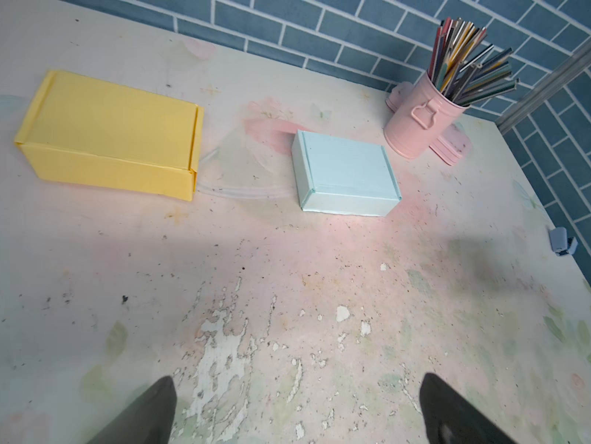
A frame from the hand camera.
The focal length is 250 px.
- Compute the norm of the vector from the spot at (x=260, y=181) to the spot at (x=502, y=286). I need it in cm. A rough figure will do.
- ~46cm.
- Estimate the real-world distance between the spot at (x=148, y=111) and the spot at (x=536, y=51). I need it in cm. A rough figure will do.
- ~84cm.
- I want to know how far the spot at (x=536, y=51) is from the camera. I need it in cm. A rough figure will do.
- ~62cm.
